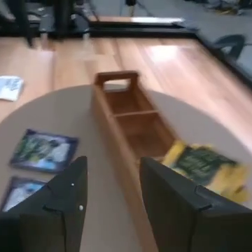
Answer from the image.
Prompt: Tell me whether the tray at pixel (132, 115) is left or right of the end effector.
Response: Right

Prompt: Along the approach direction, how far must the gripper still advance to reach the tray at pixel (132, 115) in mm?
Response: Around 183 mm

